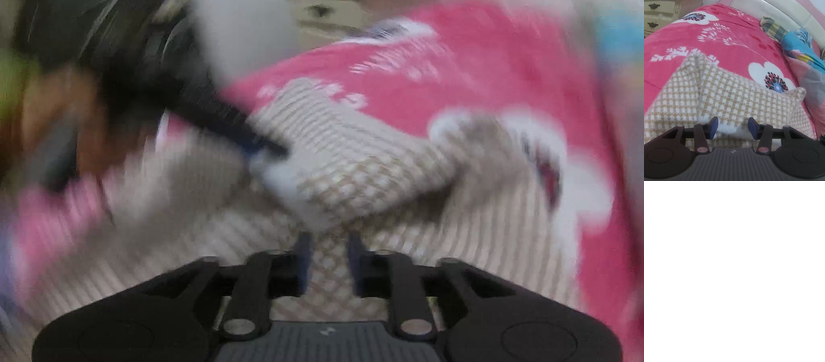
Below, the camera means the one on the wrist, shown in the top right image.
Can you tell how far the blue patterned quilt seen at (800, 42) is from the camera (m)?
~0.447 metres
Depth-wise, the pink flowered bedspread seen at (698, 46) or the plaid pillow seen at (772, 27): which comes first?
the pink flowered bedspread
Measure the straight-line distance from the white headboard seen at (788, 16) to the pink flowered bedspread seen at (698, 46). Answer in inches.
~33.5 inches
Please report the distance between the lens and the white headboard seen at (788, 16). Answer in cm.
~64.3 centimetres
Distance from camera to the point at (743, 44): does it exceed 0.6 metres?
no
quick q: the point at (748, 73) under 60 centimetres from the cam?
yes
